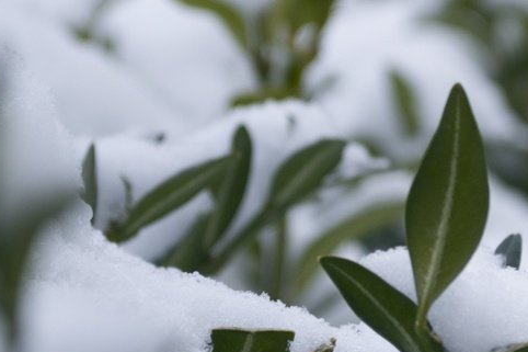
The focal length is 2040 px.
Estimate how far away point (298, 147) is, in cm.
27.8
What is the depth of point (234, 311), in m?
0.226
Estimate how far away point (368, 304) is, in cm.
21.6
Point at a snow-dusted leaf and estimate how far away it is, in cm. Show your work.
Position in the image: (448, 204)
Edge pixels: (421, 322), (461, 87)
Apparent size = √((461 - 421)² + (322 - 87)²) = 238 px
Actual size ≈ 2.5 cm
Depth = focal length × actual size / apparent size = 2040 × 2.5 / 238 = 21.4 cm
